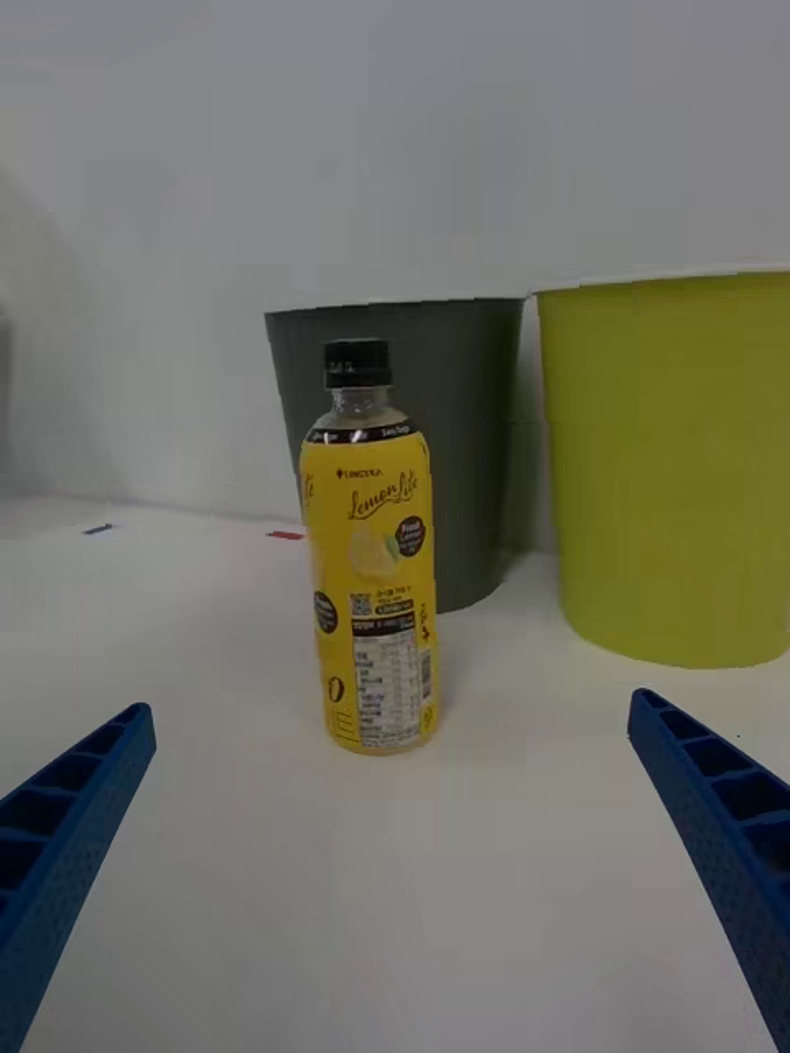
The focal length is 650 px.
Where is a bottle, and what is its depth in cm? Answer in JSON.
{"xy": [366, 484], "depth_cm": 28.7}
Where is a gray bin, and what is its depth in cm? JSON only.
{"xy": [456, 374], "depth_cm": 43.1}
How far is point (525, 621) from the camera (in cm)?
47.9
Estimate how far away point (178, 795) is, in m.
0.315
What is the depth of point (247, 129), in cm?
60.9
